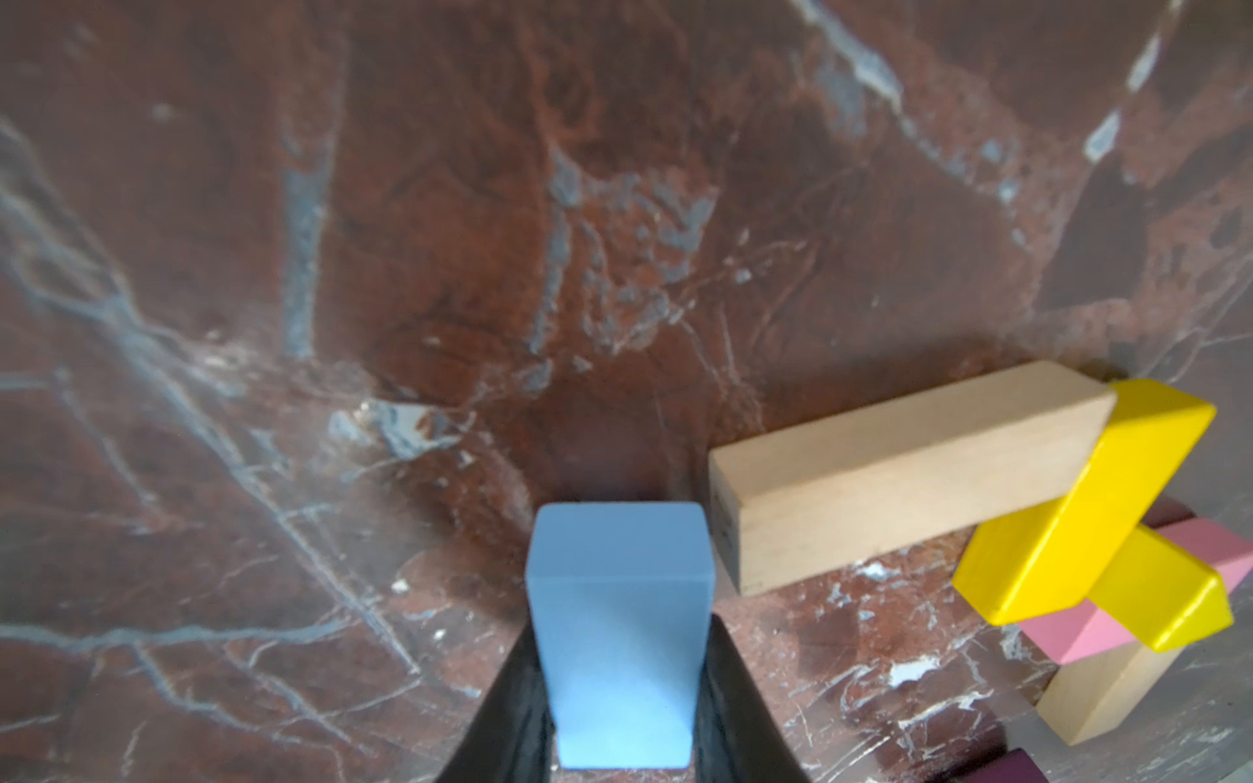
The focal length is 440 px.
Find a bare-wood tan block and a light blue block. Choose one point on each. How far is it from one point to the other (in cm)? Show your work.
Bare-wood tan block: at (833, 491), depth ~ 7.5 cm
Light blue block: at (620, 564), depth ~ 6.8 cm
Difference across the image ~ 3.7 cm
Depth difference = 7.5 - 6.8 = 0.7 cm
Distance = sqrt(difference across the image**2 + depth difference**2) = sqrt(3.7**2 + 0.7**2) = 3.8 cm
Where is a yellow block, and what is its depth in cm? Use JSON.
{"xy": [1037, 558], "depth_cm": 10.3}
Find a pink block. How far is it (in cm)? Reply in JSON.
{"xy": [1081, 631], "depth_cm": 12.7}
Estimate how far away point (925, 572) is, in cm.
12.2
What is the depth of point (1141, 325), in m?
0.10
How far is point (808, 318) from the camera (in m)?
0.08
